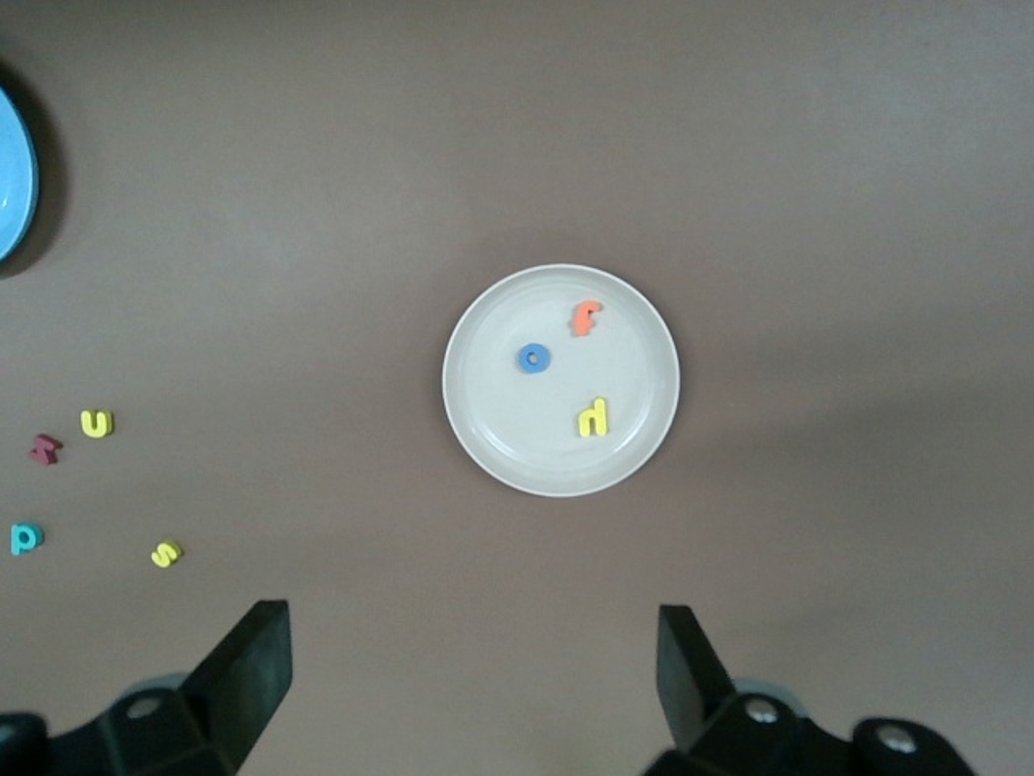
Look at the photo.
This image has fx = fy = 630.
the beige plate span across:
0.198 metres.
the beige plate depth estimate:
0.555 metres.
